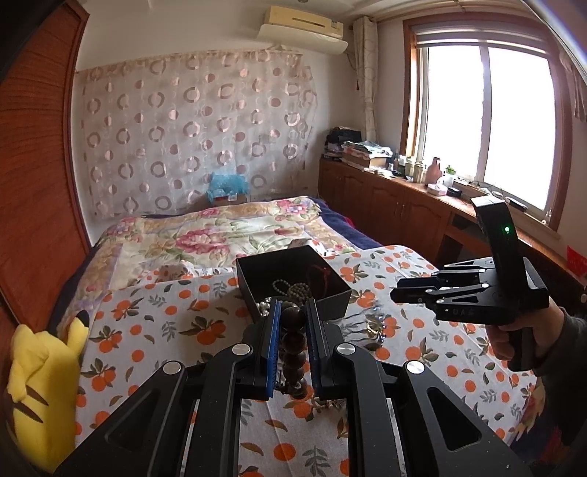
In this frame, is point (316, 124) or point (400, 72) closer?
point (400, 72)

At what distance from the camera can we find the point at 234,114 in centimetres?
171.0

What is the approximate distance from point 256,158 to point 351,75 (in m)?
1.44

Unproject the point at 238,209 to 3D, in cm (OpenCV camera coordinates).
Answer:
(-34.9, -25.5, 139.3)

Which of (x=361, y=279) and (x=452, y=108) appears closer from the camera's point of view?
(x=361, y=279)

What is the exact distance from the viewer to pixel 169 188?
1.77 metres

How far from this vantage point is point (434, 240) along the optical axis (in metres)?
1.25

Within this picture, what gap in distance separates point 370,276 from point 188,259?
79.3cm

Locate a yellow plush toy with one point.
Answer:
(40, 385)

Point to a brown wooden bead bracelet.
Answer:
(292,341)

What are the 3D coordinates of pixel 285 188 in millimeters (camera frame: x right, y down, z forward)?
(-73, -620, 2241)

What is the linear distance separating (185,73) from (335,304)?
2115 mm

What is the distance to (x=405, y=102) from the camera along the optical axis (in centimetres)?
152.5

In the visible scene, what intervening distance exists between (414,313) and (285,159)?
2047 millimetres

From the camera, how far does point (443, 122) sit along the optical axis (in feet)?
4.57

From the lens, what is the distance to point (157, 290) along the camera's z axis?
1.106ft

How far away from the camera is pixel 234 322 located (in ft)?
0.99

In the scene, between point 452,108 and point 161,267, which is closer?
point 161,267

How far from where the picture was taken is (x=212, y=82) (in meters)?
1.47
